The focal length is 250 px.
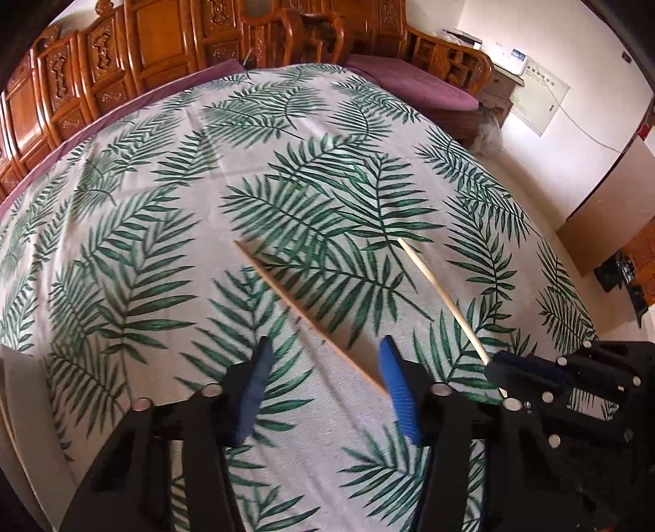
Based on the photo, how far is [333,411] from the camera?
0.13 meters

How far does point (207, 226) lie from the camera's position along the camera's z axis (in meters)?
0.17

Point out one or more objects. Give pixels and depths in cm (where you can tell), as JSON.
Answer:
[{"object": "pale tray", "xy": [15, 409]}, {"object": "tablecloth", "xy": [163, 266], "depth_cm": 15.4}]

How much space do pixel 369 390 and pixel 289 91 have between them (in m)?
0.39

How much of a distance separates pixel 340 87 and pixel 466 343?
39.7 centimetres

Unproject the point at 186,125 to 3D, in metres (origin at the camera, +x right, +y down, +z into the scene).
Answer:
(-0.181, -0.196, 0.241)

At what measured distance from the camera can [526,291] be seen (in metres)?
0.18

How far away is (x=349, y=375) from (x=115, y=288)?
0.590 feet

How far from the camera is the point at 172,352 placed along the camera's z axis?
0.13 m

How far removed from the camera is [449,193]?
8.57 inches

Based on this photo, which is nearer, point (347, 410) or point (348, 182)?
point (347, 410)

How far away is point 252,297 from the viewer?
151mm

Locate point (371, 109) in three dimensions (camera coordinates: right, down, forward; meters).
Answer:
(0.060, -0.232, 0.286)

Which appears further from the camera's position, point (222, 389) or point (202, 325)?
point (202, 325)

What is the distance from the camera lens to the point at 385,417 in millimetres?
126

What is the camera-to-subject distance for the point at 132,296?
14.1cm

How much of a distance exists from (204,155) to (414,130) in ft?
0.83
